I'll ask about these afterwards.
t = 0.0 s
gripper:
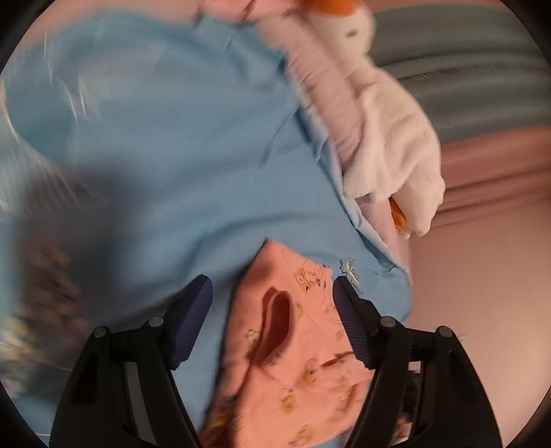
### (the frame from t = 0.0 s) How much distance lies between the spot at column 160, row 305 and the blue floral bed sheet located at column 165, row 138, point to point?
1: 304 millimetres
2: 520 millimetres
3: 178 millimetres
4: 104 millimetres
4

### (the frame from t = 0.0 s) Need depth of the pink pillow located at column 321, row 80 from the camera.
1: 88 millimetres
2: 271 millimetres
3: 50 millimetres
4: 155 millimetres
2

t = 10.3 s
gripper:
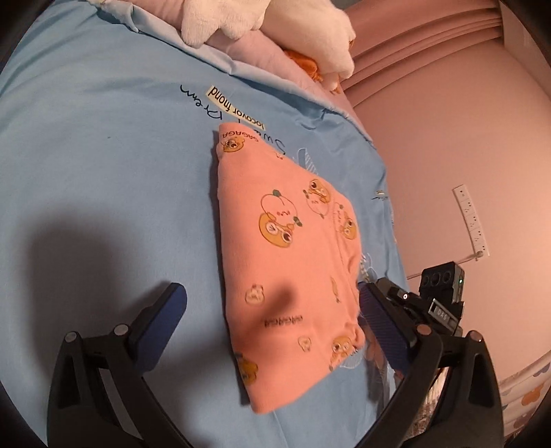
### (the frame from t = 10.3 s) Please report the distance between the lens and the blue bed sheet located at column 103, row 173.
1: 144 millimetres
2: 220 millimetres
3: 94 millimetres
3

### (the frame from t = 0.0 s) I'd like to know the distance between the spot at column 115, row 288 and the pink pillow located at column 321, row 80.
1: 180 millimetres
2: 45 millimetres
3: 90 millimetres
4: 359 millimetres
4

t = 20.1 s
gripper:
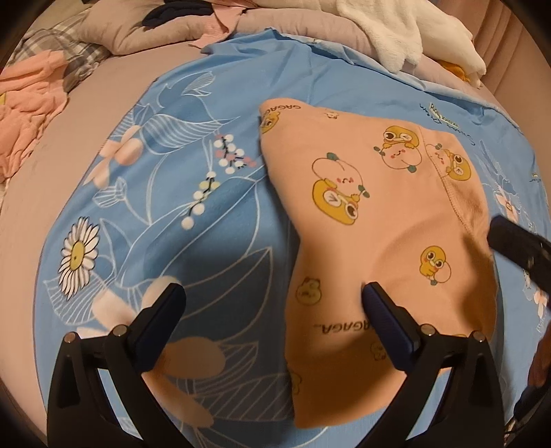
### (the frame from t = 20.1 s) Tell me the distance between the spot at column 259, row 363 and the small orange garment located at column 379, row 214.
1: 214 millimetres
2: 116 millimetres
2

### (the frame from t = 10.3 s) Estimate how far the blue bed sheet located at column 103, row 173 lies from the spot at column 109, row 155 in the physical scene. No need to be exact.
15 millimetres

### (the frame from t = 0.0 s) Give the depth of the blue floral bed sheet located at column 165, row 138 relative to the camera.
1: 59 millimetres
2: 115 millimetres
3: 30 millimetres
2

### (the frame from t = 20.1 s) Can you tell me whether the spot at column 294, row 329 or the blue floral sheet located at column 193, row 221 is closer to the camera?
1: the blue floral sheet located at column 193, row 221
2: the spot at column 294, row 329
2

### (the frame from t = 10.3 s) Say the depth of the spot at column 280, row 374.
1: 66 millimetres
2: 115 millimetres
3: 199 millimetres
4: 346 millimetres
2

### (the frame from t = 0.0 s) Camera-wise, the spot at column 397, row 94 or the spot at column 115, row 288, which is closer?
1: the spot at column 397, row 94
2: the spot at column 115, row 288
2

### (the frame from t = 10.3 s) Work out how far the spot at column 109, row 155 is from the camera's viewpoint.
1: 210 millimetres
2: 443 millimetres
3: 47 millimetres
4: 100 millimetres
4

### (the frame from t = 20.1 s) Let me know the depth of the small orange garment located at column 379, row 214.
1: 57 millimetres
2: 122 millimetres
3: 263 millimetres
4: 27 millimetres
2

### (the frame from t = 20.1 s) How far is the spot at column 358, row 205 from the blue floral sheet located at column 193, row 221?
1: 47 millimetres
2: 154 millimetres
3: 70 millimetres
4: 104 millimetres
4

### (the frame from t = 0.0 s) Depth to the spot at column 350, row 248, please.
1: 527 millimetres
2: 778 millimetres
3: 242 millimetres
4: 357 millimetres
4

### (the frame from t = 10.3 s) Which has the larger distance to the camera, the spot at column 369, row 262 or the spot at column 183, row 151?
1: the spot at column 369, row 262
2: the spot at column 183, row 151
1

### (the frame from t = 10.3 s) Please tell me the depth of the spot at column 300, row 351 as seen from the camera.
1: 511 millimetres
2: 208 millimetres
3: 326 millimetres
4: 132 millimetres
4

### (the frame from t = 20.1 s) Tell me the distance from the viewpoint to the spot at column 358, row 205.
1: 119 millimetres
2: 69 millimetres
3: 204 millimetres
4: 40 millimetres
1

